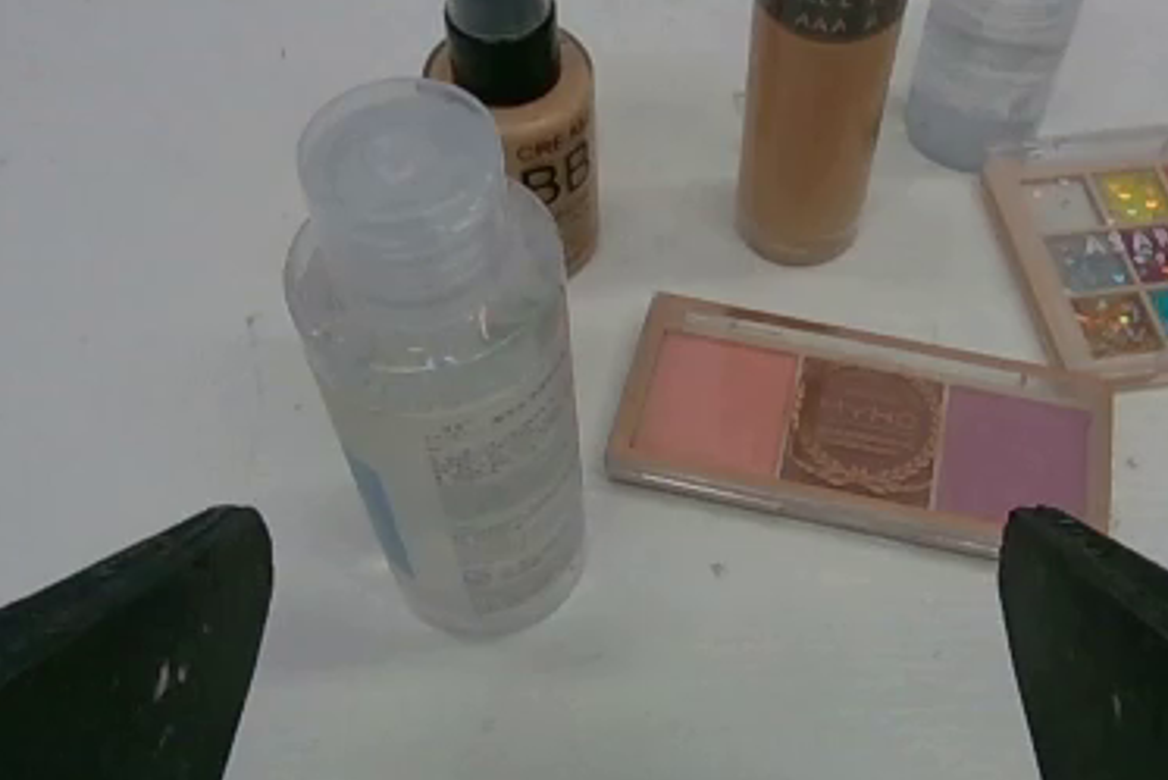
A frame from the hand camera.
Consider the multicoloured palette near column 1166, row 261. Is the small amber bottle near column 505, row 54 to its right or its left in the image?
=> Left
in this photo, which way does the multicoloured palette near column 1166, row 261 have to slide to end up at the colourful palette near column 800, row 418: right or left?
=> Left
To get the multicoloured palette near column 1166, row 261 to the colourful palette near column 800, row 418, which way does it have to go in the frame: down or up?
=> Down
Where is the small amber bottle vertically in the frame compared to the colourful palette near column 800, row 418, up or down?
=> Up
